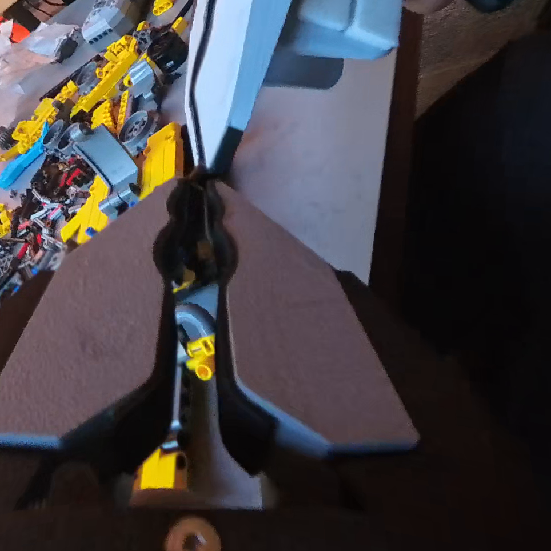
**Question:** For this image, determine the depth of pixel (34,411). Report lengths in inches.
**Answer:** roughly 2.6 inches

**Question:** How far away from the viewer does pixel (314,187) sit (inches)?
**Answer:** roughly 8.7 inches

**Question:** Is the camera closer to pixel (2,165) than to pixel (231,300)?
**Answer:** no

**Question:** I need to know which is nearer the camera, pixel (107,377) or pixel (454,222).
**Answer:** pixel (107,377)

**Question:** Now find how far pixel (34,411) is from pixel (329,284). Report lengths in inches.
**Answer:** roughly 2.3 inches

